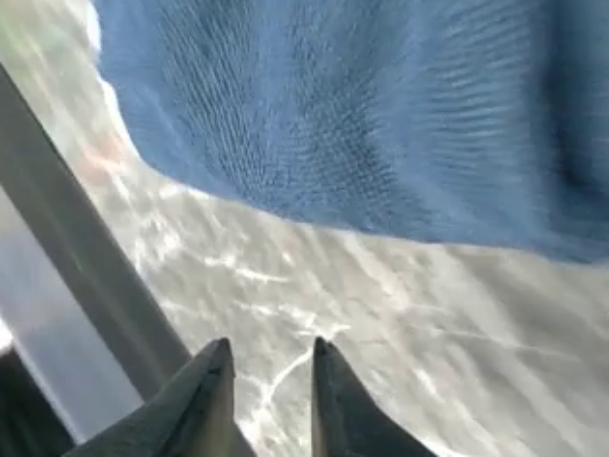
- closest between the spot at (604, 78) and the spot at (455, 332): the spot at (604, 78)
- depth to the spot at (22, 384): 1068 mm
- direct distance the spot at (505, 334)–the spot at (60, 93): 225 mm
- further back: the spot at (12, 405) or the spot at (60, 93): the spot at (12, 405)
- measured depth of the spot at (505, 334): 164 mm
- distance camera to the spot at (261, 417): 315 mm
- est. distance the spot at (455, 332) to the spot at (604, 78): 84 mm
